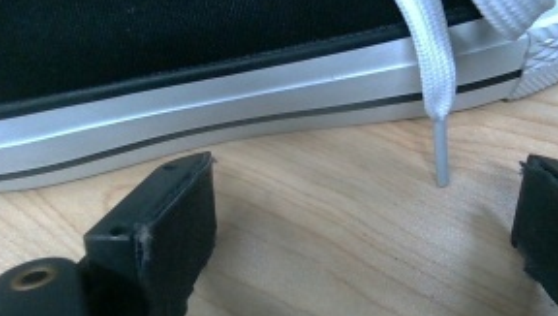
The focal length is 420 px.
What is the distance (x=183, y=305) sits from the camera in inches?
3.00

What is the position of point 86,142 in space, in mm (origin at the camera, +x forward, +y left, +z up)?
(102, 44, 4)

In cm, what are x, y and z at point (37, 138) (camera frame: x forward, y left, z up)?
(9.6, 5.2, 0.4)

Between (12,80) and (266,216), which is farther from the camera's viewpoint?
(266,216)

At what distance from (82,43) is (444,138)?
3.26 inches

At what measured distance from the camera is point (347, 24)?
9.2 cm

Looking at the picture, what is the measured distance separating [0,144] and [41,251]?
2.9cm

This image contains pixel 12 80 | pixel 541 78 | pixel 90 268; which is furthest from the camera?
pixel 541 78

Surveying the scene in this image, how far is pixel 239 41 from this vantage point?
0.091 meters

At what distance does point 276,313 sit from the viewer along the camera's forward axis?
9.7cm

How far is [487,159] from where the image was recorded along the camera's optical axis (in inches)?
4.33

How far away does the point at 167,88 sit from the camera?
0.093 meters

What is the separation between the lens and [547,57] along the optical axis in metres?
0.101

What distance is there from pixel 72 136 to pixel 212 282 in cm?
4.6

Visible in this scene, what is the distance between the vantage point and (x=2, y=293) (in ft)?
0.197

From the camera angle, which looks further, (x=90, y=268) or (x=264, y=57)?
(x=264, y=57)

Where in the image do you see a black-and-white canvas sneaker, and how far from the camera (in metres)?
[204, 26], 0.089 metres

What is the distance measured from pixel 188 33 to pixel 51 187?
0.061m
